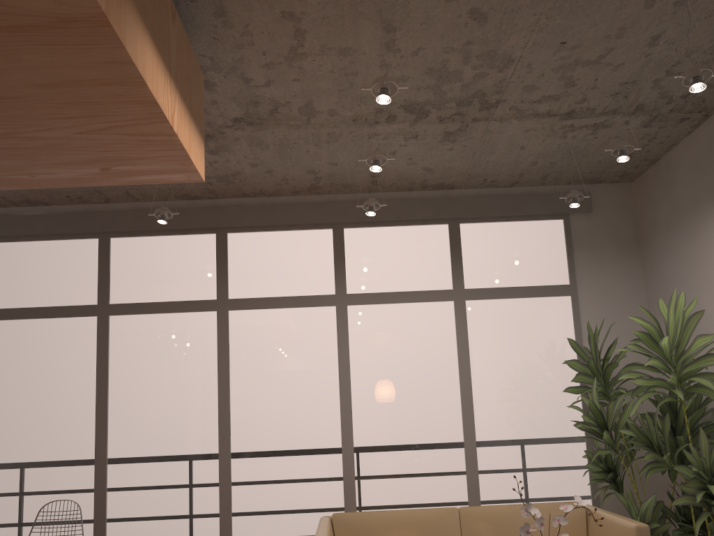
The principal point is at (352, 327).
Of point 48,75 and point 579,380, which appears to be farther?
point 579,380

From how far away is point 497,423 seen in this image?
16.9ft

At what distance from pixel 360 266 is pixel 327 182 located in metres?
0.76

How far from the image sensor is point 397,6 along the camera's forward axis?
302 centimetres

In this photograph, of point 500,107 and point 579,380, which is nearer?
point 500,107

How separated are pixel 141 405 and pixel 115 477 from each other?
614 mm

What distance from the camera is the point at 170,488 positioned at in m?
5.05

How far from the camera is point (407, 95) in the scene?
385 cm

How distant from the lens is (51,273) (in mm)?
5317

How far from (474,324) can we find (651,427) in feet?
5.86

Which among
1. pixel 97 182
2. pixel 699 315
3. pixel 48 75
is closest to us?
pixel 48 75

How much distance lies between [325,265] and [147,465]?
2.24m

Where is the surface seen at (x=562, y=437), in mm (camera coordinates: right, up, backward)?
(1752, -913, -5141)

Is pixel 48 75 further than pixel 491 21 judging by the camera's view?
No

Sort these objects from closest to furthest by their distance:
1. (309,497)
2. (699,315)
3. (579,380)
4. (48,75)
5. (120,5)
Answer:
(120,5) → (48,75) → (699,315) → (579,380) → (309,497)

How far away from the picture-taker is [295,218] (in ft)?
17.6

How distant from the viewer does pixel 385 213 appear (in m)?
5.38

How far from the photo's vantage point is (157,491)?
5.05 metres

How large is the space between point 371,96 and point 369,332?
2.05 m

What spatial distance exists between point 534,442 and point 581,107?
263 centimetres

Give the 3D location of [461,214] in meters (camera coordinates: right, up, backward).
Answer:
(0.96, 0.99, -5.39)

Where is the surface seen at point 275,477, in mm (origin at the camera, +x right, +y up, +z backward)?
(-633, -1234, -5072)

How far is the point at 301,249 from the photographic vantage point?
17.6 feet
